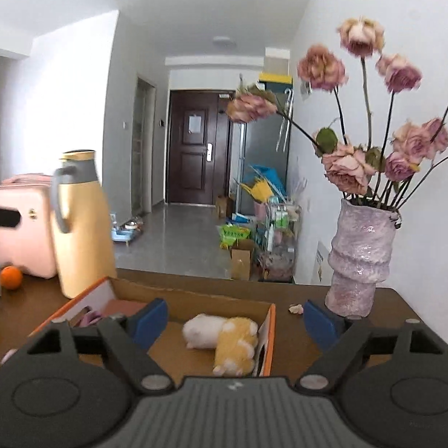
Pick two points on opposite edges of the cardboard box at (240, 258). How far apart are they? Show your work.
Physical size ~ 18.0 cm
Endpoints: (231, 258), (253, 260)
Apparent size = sqrt((253 - 231)**2 + (260 - 258)**2) = 22 px
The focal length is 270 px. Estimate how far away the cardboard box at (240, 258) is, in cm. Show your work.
Distance = focal length * physical size / apparent size = 270 * 18.0 / 22 = 220.9 cm
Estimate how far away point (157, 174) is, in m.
4.406
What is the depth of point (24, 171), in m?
2.501
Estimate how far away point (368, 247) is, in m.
0.459
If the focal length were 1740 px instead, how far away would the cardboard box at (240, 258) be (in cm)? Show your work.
Distance = focal length * physical size / apparent size = 1740 * 18.0 / 22 = 1423.6 cm
